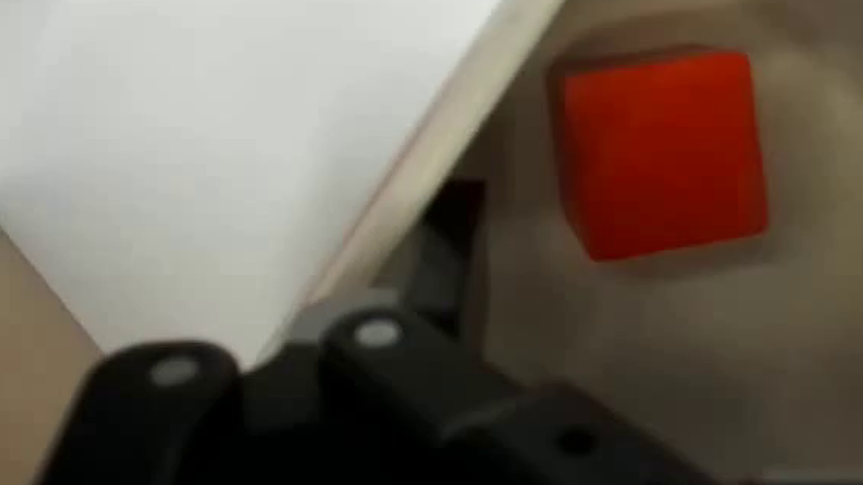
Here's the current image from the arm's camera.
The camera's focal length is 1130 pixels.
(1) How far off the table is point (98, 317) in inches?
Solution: 0.0 in
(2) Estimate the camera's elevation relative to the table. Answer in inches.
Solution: 8.0 in
